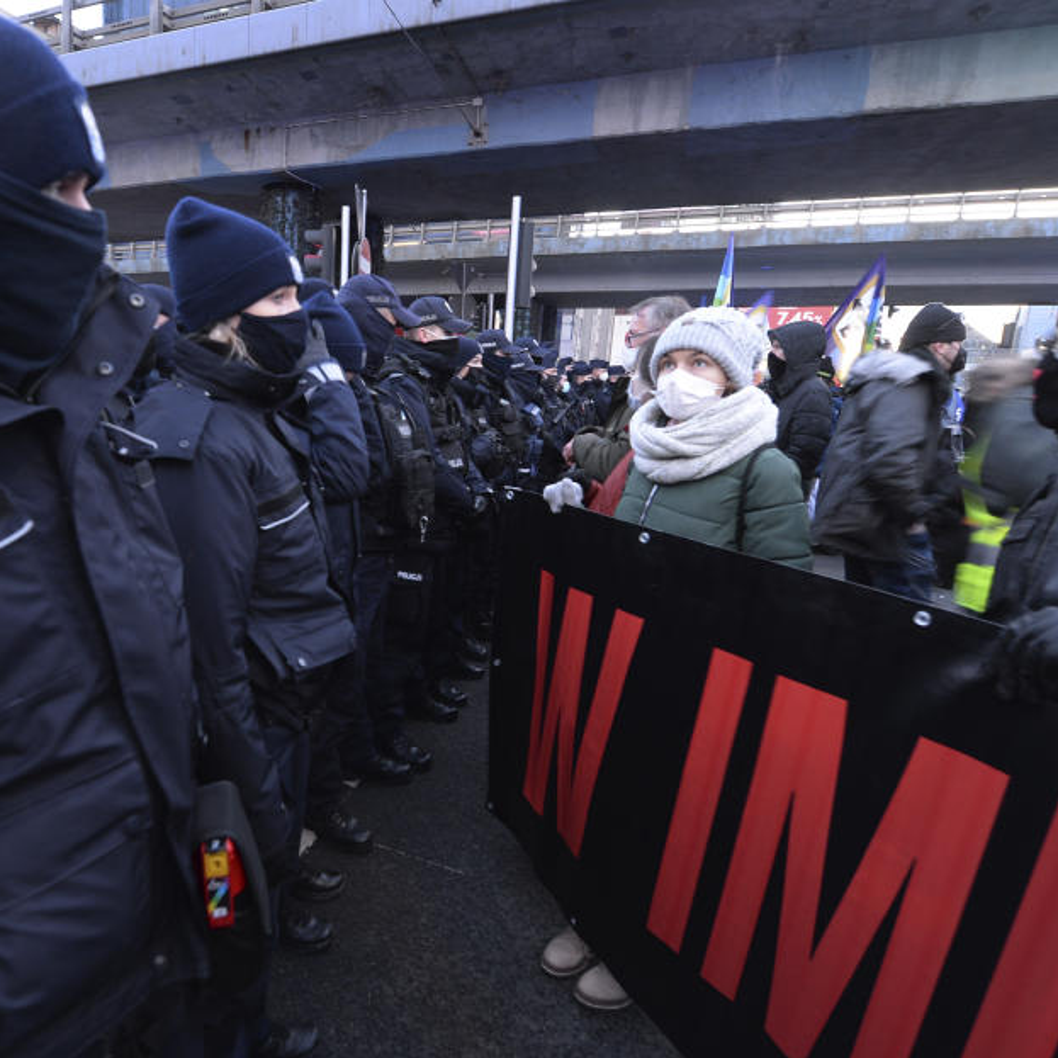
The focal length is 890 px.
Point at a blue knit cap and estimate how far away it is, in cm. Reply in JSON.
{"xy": [223, 262], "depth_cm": 159.5}
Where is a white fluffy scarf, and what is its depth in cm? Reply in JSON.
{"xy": [702, 437], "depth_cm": 199.0}
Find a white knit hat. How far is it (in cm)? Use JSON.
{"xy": [717, 342], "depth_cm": 202.8}
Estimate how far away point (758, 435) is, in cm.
197.9
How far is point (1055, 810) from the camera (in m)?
1.161
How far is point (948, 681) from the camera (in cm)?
128.1
